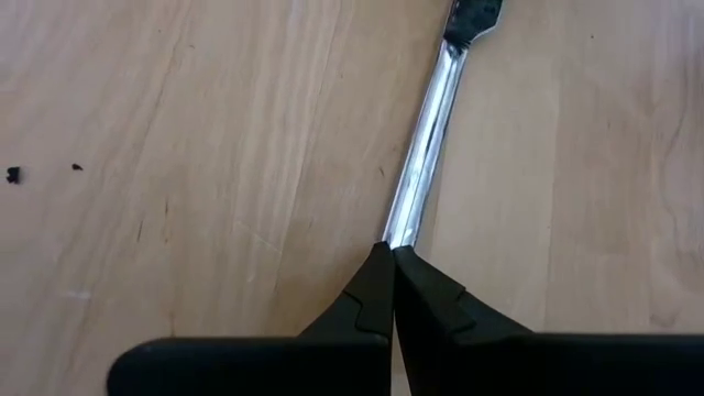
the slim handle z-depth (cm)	9.5
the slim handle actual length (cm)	6.1
